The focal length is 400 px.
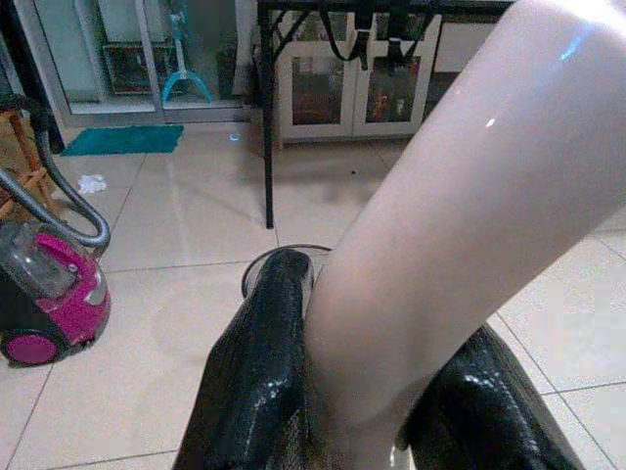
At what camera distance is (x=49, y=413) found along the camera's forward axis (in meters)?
0.750

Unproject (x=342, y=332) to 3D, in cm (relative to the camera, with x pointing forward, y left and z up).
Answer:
(5.9, -0.4, -1.5)

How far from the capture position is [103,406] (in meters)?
0.758

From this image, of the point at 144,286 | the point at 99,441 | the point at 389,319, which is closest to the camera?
the point at 389,319

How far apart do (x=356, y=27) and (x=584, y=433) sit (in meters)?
0.946

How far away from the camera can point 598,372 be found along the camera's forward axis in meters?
0.805

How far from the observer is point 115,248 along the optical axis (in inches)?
44.62

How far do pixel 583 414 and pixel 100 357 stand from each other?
3.167 ft

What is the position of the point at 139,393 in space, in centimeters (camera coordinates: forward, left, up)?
(77.9, 34.3, -32.1)

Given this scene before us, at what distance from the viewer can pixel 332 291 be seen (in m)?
0.061

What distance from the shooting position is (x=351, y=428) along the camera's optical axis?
0.064 m

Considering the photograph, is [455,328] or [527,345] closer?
[455,328]

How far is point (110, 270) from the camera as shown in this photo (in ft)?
3.466

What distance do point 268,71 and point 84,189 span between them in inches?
31.37

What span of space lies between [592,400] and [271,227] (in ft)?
2.845

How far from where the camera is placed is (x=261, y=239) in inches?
45.83

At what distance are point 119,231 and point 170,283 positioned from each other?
12.29 inches

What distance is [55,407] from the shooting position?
758 mm

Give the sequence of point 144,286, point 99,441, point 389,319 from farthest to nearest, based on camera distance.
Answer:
1. point 144,286
2. point 99,441
3. point 389,319

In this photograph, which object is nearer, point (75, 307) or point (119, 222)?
point (75, 307)

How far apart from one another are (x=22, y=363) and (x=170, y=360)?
1.022 ft

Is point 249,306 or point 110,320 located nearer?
point 249,306

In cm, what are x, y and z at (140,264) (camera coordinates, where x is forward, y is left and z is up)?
(107.5, 47.0, -9.5)
